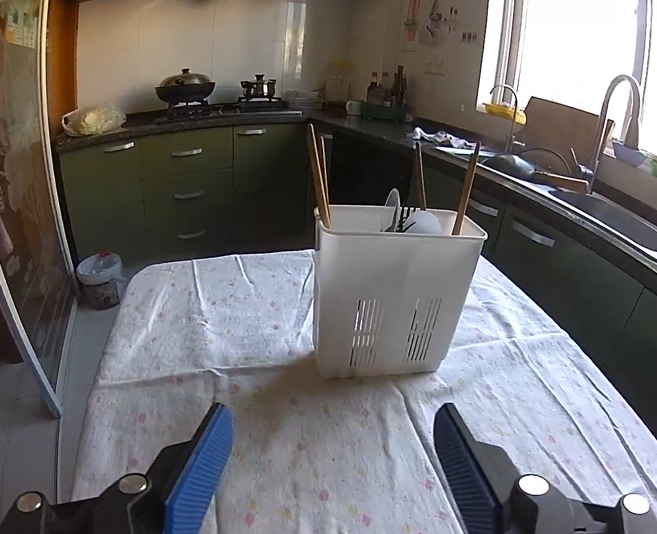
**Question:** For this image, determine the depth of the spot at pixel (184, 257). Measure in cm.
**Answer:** Roughly 193.3 cm.

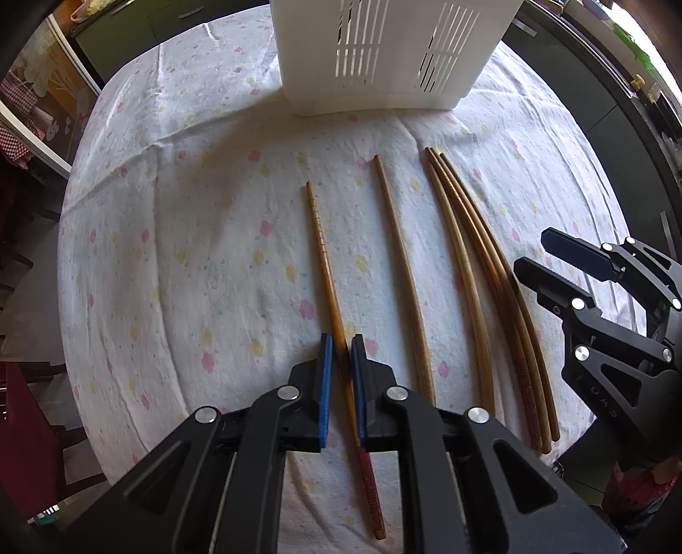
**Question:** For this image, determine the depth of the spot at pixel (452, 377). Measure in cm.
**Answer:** Roughly 12.8 cm.

